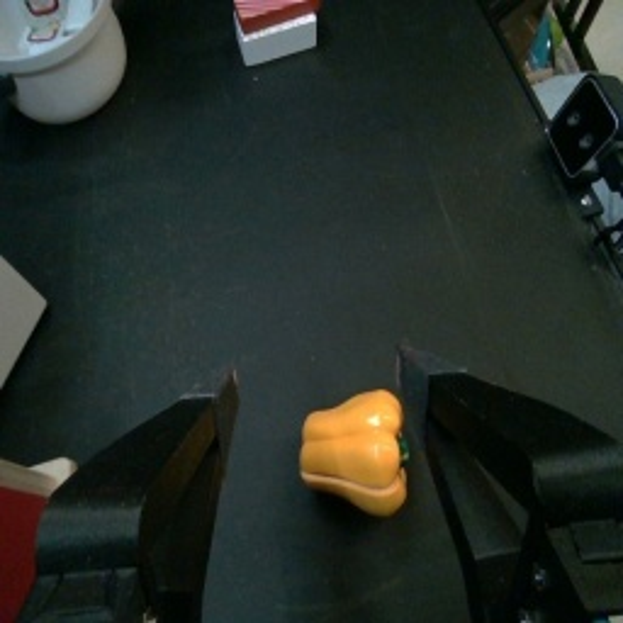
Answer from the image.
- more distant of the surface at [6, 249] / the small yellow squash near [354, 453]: the surface at [6, 249]
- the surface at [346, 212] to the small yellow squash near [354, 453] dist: 0.144m
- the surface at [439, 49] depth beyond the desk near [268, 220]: 0.057m
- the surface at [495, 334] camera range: 0.251m
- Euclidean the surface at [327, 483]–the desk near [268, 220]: 0.153m
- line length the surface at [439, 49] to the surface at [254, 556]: 0.345m
